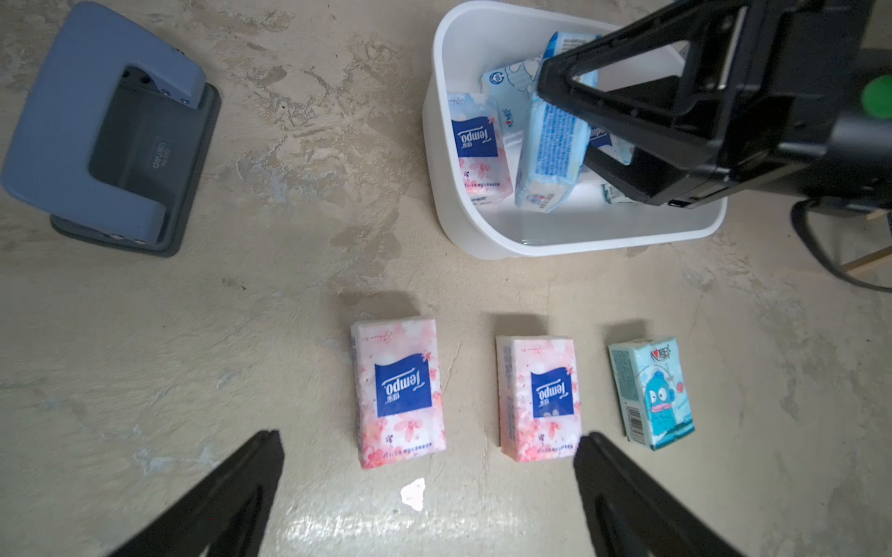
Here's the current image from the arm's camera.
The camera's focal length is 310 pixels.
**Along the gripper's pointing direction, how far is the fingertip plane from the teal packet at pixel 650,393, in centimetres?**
10.9cm.

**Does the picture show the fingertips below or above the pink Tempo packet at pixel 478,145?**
Below.

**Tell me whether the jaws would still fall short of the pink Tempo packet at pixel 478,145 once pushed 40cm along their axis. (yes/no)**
No.

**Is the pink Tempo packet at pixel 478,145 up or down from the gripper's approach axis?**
Up.

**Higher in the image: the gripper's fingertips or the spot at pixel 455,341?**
The spot at pixel 455,341.

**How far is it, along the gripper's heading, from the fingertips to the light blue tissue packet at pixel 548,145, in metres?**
0.119m.

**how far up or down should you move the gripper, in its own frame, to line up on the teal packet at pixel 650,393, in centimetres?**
9.7cm down.

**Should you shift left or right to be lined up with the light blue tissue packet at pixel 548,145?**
Right.

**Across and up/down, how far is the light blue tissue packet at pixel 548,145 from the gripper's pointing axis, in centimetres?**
6.4cm right, then 6.8cm up.

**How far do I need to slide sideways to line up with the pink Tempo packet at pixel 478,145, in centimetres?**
3.3cm right.

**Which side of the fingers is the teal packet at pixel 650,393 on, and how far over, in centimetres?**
16.6cm right.

